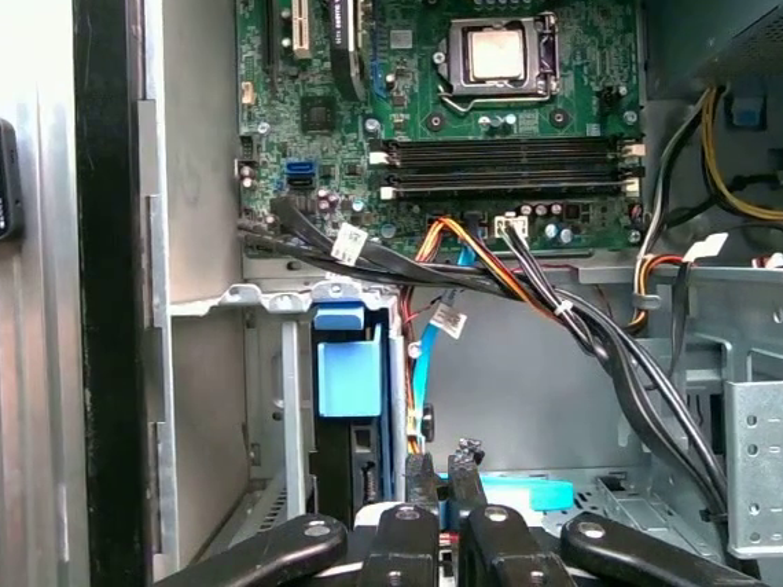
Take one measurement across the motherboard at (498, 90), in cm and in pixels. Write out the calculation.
Real size ≈ 24.3 cm
Opposite edges: (239, 90), (639, 90)
Size in pixels = 639 − 239 = 400 px
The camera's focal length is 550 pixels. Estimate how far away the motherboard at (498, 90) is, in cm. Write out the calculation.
Depth = focal length × real size / size in pixels = 550 × 24.3 / 400 = 33.4 cm
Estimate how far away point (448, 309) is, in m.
0.292
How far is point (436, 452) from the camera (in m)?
0.350
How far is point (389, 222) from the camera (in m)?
0.329
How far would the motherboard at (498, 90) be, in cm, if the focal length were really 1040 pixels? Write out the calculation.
Depth = focal length × real size / size in pixels = 1040 × 24.3 / 400 = 63.2 cm
